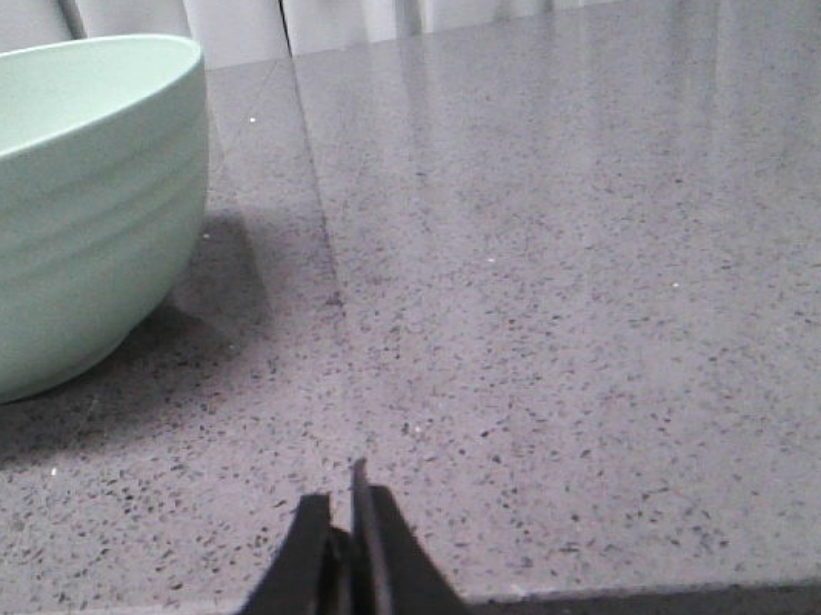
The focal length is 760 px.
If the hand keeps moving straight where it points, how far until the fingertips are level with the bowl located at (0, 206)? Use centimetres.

10.3

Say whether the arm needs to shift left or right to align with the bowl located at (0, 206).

left

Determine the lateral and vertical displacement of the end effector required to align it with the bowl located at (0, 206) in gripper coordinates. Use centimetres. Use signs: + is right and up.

-9.2, 3.3

